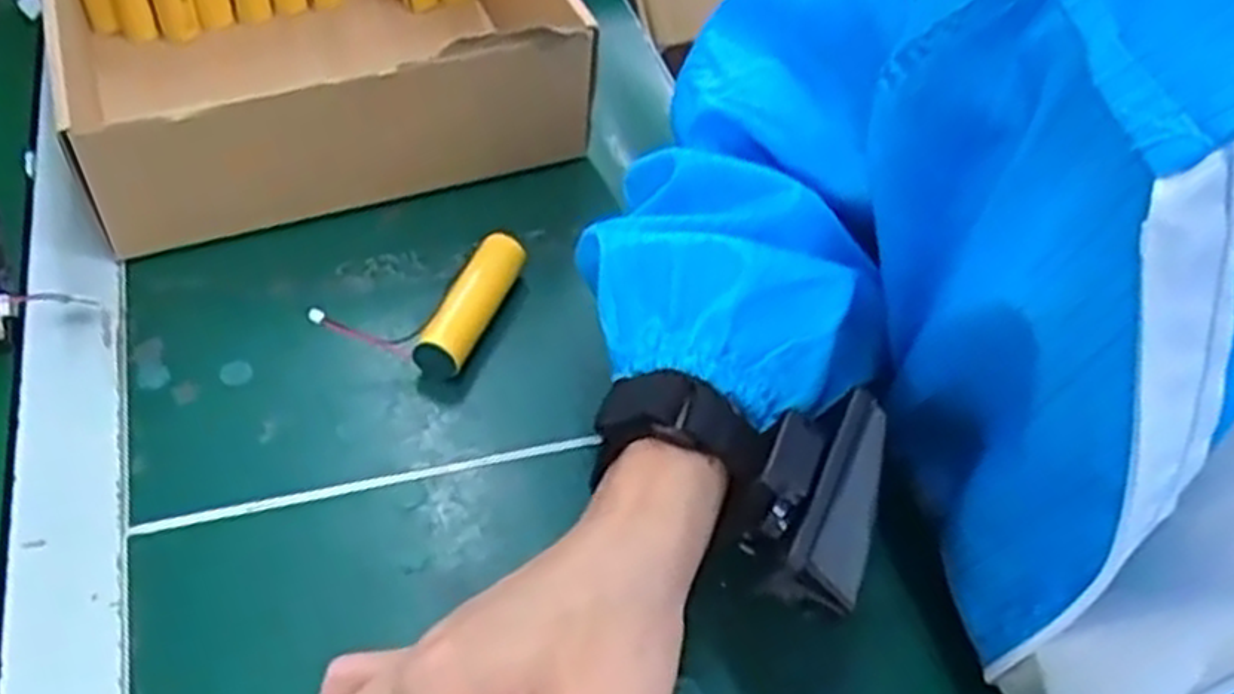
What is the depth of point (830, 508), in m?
0.31
